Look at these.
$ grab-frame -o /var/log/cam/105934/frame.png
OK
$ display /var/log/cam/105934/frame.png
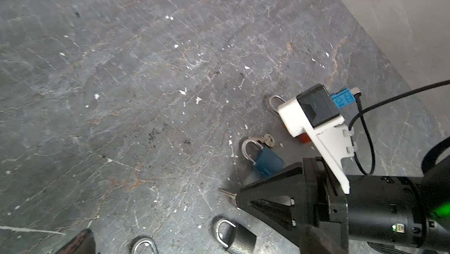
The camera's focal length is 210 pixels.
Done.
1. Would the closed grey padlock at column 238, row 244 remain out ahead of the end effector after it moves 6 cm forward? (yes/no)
Yes.
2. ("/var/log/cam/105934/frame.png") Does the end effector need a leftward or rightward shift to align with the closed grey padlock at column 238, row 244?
right
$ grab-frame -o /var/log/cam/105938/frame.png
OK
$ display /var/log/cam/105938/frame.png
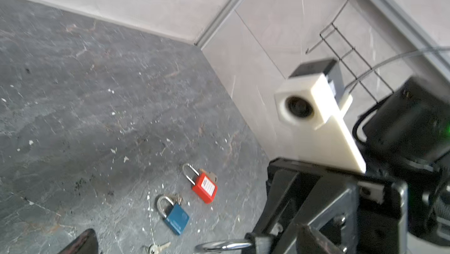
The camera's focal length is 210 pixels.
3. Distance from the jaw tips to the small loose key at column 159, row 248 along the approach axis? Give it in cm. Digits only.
14.7
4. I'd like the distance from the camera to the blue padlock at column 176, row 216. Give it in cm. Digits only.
35.3
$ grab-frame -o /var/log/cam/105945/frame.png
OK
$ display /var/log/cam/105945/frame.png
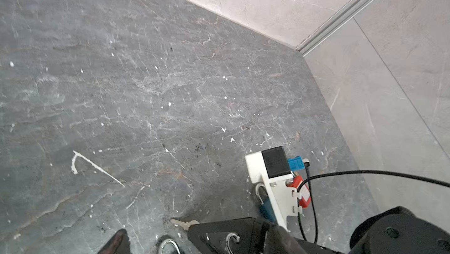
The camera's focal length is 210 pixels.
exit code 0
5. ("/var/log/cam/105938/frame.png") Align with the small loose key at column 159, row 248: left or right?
left
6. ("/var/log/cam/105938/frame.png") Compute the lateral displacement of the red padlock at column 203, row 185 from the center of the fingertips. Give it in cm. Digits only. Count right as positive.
1.2
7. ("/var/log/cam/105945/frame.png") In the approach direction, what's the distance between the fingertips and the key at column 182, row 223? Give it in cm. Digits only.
12.9
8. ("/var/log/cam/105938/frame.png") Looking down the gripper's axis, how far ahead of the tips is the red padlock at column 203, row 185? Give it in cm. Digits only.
26.7
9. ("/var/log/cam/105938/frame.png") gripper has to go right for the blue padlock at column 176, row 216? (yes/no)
No.
